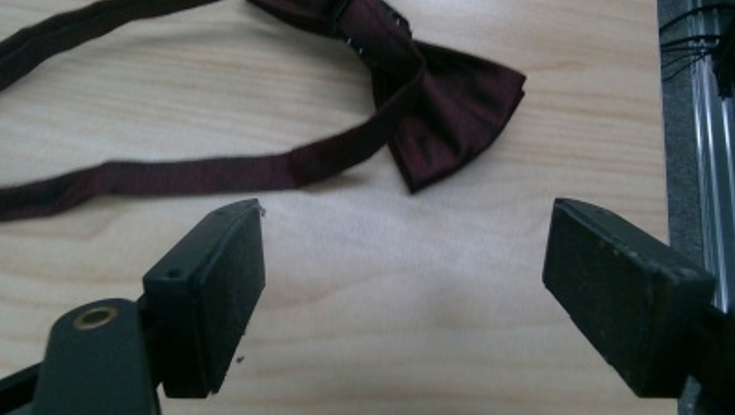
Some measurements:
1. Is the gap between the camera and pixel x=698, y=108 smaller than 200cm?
yes
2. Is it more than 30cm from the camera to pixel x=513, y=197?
no
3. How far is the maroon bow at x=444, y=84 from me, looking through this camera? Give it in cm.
15.0cm
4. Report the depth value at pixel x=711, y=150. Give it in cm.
88.3cm
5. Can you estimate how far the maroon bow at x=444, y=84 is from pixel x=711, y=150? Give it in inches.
41.2in
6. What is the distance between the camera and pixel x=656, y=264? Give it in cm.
6.6cm
